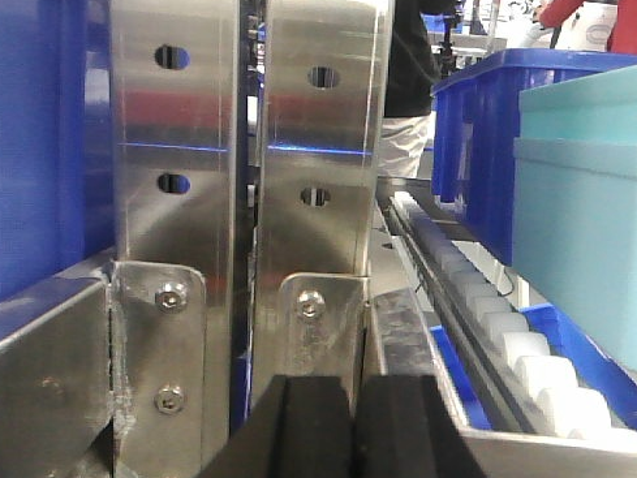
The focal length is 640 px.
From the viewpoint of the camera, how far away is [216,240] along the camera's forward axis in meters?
0.258

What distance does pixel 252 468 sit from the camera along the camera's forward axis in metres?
0.086

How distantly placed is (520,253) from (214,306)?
26.6cm

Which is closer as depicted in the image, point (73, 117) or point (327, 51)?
point (327, 51)

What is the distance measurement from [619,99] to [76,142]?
0.246 meters

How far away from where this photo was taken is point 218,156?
25.1cm

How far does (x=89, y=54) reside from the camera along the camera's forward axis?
30.0cm

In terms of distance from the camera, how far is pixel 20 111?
25.4 cm

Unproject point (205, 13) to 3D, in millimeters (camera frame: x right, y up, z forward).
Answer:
(-41, 81, 234)

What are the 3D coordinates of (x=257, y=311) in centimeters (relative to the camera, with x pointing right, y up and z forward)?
(-2.6, -3.1, 27.8)

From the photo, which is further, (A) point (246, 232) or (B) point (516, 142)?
(B) point (516, 142)

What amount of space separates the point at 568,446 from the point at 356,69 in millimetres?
155

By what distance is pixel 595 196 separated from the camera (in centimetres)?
30.8

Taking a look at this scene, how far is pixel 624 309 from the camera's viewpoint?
10.92 inches

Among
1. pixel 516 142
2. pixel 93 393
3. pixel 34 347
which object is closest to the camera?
pixel 34 347

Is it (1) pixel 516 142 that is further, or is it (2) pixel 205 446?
(1) pixel 516 142

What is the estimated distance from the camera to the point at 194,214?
25.4 centimetres

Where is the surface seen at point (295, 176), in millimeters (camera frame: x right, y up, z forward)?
(-9, 25, 258)

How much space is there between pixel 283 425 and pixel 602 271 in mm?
246

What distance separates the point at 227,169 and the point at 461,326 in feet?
0.745

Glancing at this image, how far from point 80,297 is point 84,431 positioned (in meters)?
0.060

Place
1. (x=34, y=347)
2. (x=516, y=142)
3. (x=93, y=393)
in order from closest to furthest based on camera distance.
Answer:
(x=34, y=347) < (x=93, y=393) < (x=516, y=142)

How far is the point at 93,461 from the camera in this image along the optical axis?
29.2cm
